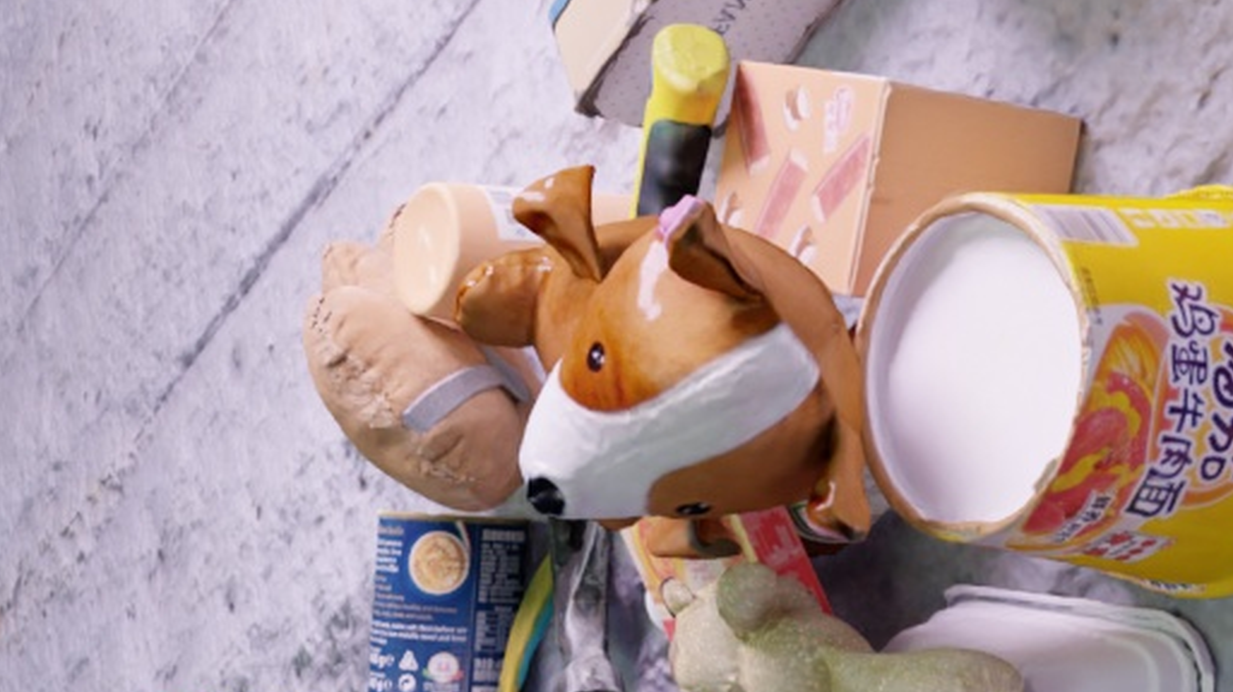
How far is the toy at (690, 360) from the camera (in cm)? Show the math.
Edges: (456, 323), (848, 326)
Physical size ≈ 13.0 cm
Size in the image = √((848 - 456)² + (326 - 323)²) = 392 px
Focal length ≈ 2210 px
Depth = focal length × physical size / size in the image = 2210 × 13.0 / 392 = 73.3 cm
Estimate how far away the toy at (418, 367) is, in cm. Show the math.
Edges: (318, 295), (526, 512)
Physical size ≈ 14.6 cm
Size in the image = √((526 - 318)² + (512 - 295)²) = 301 px
Depth = focal length × physical size / size in the image = 2210 × 14.6 / 301 = 107.2 cm
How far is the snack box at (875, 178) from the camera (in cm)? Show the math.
Edges: (727, 122), (1074, 189)
Physical size ≈ 13.0 cm
Size in the image = √((1074 - 727)² + (189 - 122)²) = 353 px
Depth = focal length × physical size / size in the image = 2210 × 13.0 / 353 = 81.4 cm
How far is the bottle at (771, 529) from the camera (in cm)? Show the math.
Edges: (861, 301), (636, 566)
Physical size ≈ 13.8 cm
Size in the image = √((861 - 636)² + (566 - 301)²) = 348 px
Depth = focal length × physical size / size in the image = 2210 × 13.8 / 348 = 87.6 cm
